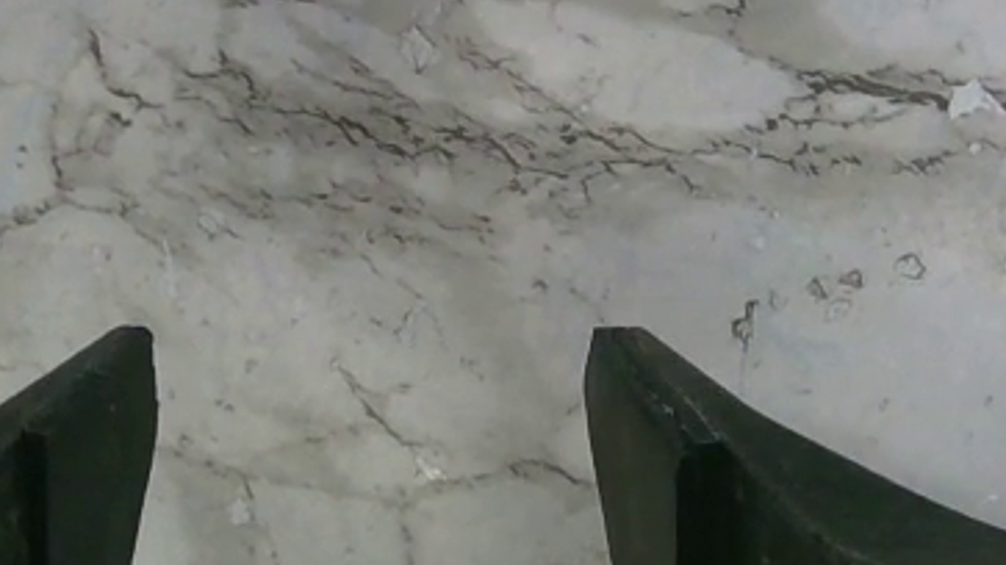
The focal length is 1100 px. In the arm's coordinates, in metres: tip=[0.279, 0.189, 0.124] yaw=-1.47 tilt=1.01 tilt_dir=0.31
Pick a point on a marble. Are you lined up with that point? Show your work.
Marble: at (813, 12)
Spot straight below the gripper: (531, 334)
Offset right in the image ≈ 0.064 m
Offset up in the image ≈ 0.070 m
Image right, in the arm's axes = (cos(yaw), sin(yaw)) = (cos(-1.47), sin(-1.47)) = (0.101, -0.995)
Image up, in the arm's axes = (-sin(yaw), cos(yaw)) = (0.995, 0.101)
Move = offset right × image right + offset up × image up = 0.064 × (0.101, -0.995) + 0.070 × (0.995, 0.101) = (0.076, -0.057) m
Goal = tip + move = (0.279, 0.189) + (0.076, -0.057) = (0.355, 0.132) m
Length of the move = √(0.076² + (-0.057)²) = 0.095 m
Lined up (within 0.02 m)? 0.095 ≥ 0.02, so no
